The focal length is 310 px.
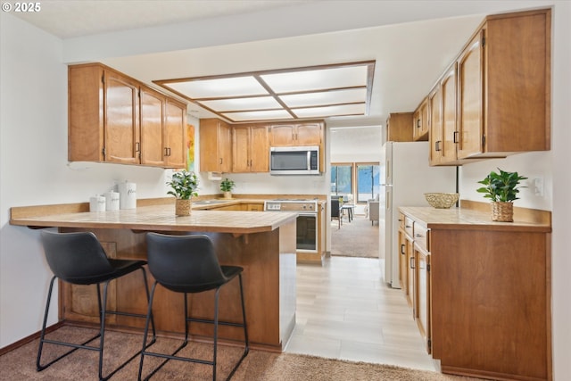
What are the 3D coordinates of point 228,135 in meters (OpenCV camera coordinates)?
(-0.89, -0.87, 4.91)

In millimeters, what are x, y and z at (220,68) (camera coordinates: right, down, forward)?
(-530, -1002, 2549)

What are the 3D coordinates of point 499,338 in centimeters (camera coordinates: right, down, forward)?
(123, 85, 179)

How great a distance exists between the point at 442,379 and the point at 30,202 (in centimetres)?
297

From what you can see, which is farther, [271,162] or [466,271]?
[271,162]

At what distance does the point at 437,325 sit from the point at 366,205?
30.4ft

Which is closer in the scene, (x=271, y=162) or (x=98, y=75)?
(x=98, y=75)

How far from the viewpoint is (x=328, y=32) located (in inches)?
79.0

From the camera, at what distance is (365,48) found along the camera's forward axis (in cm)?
219

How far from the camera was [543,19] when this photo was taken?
174 centimetres

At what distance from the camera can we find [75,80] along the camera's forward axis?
8.43ft

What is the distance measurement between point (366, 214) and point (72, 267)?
31.3ft

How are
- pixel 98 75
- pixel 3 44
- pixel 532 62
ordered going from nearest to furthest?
pixel 532 62 → pixel 3 44 → pixel 98 75

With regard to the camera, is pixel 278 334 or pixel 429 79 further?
pixel 429 79

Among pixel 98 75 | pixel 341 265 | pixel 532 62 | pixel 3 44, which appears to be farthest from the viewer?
pixel 341 265

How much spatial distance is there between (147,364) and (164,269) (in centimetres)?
72

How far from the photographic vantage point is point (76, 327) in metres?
2.47

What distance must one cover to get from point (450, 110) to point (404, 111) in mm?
1589

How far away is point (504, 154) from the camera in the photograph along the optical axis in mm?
2021

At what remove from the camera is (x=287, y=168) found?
4.71 meters

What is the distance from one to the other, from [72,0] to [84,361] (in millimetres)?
2318

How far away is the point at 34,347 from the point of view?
2168mm

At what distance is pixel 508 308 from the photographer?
1777 millimetres
